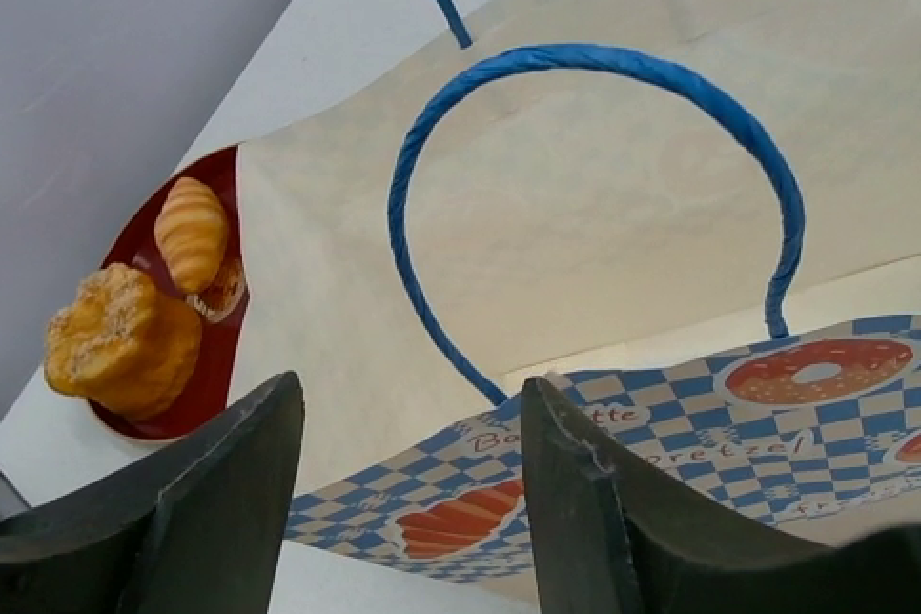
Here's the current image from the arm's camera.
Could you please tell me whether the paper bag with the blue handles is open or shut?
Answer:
It is open.
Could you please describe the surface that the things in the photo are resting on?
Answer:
They are resting on a plain white surface that looks like a tabletop.
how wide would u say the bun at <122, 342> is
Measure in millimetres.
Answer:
128
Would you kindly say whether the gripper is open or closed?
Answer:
Open
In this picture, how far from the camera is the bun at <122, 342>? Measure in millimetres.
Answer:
600
